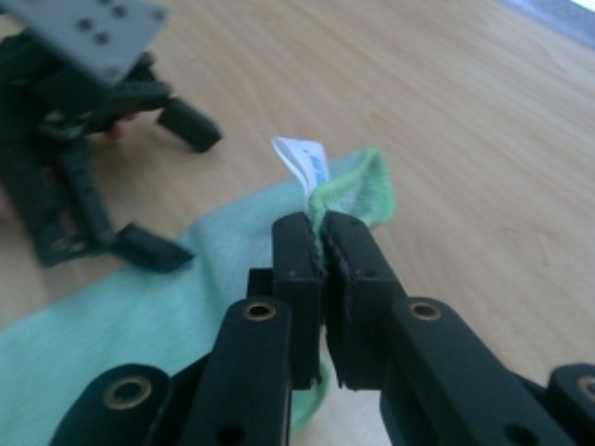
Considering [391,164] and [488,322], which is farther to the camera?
[391,164]

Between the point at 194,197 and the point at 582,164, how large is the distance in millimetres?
269

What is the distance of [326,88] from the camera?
1.084 ft

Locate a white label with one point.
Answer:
[302, 164]

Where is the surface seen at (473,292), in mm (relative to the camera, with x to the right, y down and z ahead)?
(98, 39, 230)

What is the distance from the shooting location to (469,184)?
0.275 metres

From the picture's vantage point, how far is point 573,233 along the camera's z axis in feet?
0.836

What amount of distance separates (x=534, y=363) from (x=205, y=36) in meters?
0.361

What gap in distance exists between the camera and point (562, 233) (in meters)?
0.255

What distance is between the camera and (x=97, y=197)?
0.194m

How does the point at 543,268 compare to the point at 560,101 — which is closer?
the point at 543,268

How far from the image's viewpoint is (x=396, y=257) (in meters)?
0.242

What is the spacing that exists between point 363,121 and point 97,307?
222mm

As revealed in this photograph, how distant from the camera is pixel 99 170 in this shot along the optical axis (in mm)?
277

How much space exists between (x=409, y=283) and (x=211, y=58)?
25.8 centimetres

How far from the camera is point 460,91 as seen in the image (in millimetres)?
331

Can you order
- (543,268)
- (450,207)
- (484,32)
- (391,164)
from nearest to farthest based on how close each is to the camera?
(543,268) < (450,207) < (391,164) < (484,32)

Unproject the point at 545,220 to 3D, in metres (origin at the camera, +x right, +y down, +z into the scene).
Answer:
(0.156, -0.002, 0.260)
